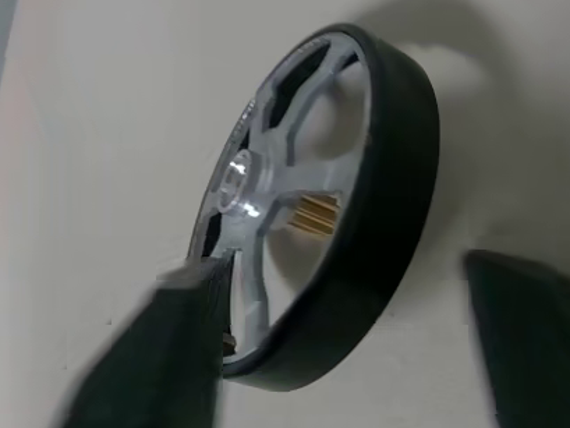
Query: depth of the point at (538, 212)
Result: 102 mm
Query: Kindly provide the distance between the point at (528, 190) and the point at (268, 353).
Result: 59 mm
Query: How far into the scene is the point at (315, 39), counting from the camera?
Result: 131 mm
